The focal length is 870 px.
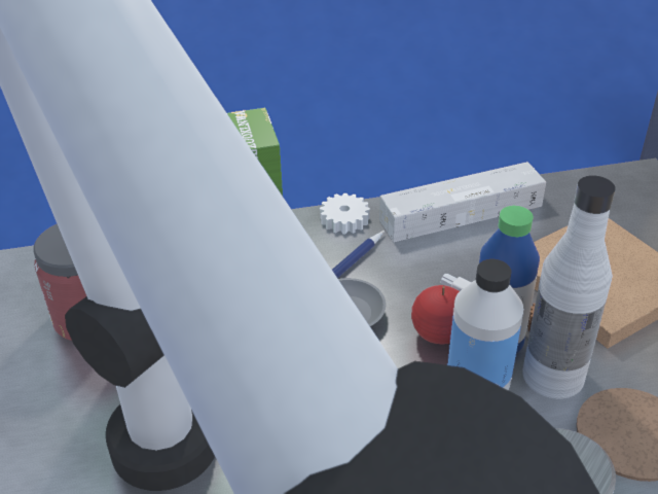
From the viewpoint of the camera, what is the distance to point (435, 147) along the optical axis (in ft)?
9.018

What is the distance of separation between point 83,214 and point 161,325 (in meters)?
0.376

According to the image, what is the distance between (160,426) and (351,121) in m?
2.214

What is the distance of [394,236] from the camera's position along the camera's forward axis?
101.1 centimetres

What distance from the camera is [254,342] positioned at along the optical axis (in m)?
0.234

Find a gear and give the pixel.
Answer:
(344, 213)

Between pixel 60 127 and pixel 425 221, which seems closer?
pixel 60 127

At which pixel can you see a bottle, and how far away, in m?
(487, 324), 0.771 m

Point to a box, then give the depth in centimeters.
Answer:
(460, 201), 101.4 centimeters

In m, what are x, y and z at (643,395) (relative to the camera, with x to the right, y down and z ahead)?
(0.300, 0.142, 0.834)

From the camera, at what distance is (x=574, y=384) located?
828 millimetres

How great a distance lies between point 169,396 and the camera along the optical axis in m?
0.723

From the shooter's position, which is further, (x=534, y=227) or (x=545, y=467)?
(x=534, y=227)

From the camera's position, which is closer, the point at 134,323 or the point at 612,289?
the point at 134,323

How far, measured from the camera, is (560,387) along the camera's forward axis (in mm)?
827

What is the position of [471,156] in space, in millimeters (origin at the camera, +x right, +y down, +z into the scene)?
(442, -279, 2707)

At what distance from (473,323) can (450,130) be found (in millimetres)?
2113

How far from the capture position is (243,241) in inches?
9.92

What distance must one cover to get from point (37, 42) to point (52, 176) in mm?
292

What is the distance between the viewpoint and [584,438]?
75.9 centimetres
